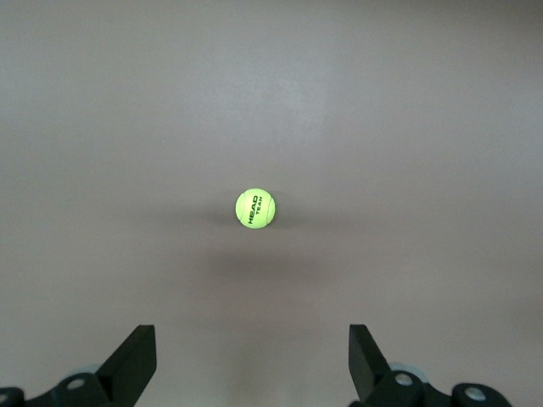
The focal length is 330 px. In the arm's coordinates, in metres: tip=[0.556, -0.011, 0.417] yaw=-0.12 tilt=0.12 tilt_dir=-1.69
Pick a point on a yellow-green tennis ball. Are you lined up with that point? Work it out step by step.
Yellow-green tennis ball: at (255, 205)
Where the gripper would land: (267, 196)
Offset right in the picture ≈ -0.018 m
Offset up in the picture ≈ -0.011 m
Picture right, in the arm's axes = (cos(yaw), sin(yaw)) = (cos(-0.12), sin(-0.12)) = (0.993, -0.120)
Picture up, in the arm's axes = (-sin(yaw), cos(yaw)) = (0.120, 0.993)
Move = offset right · picture right + offset up · picture up = -0.018 · (0.993, -0.120) + (-0.011) · (0.120, 0.993) = (-0.019, -0.009) m
New position = tip + move = (0.556, -0.011) + (-0.019, -0.009) = (0.537, -0.020) m
Distance to move = √((-0.019)² + (-0.009)²) = 0.021 m
Lined up (within 0.02 m)? 0.021 ≥ 0.02, so no
